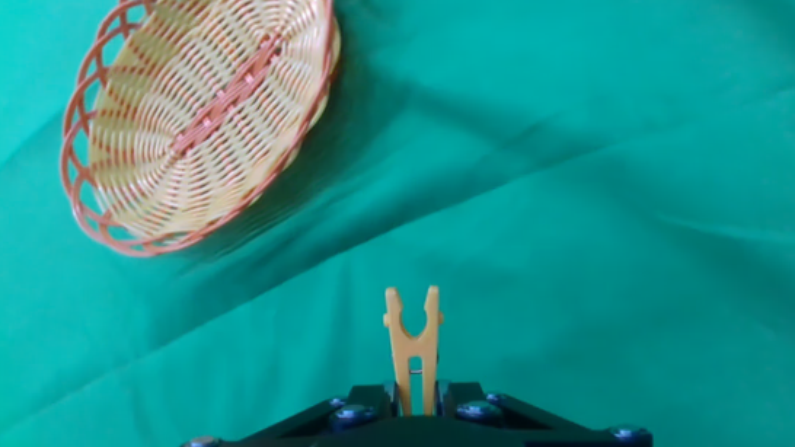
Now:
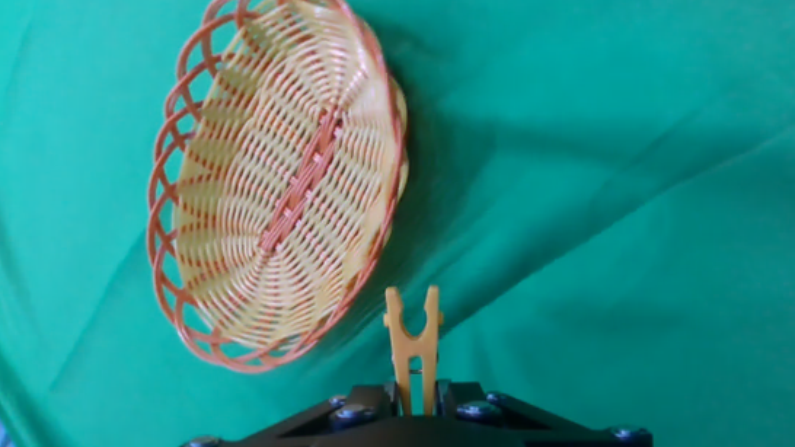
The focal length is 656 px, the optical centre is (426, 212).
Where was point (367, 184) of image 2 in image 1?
[287, 112]
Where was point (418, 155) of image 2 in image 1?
[338, 98]
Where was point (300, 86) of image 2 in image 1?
[252, 9]
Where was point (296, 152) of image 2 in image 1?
[230, 68]
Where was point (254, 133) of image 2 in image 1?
[196, 41]
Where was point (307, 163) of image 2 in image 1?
[238, 81]
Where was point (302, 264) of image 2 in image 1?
[206, 172]
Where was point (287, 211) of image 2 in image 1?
[206, 121]
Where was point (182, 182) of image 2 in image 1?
[115, 68]
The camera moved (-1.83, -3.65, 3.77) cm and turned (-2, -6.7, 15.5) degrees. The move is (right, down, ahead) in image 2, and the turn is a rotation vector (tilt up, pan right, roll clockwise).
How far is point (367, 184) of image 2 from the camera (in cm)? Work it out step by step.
Match in image 1: (287, 112)
Lens distortion: small
With the camera's turn undone = (287, 112) rotated by (2, 6.7, -15.5) degrees = (340, 121)
Disparity in y = 121 - 184 = -63 px
Pixels from centre = 121 - 212 = -91 px
Depth = (focal length * move down - pixels from centre * move ahead) / disparity = (656 * (-3.65) - (-91) * 3.77) / (-63) = (-2394.4 - (-343.07)) / (-63) = -2051.33 / (-63) = 32.6 cm
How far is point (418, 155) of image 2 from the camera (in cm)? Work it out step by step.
Match in image 1: (338, 98)
Lens distortion: small
With the camera's turn undone = (338, 98) rotated by (2, 6.7, -15.5) degrees = (384, 93)
Disparity in y = 93 - 155 = -62 px
Pixels from centre = 93 - 212 = -119 px
Depth = (focal length * move down - pixels from centre * move ahead) / disparity = (656 * (-3.65) - (-119) * 3.77) / (-62) = (-2394.4 - (-448.63)) / (-62) = -1945.77 / (-62) = 31.4 cm
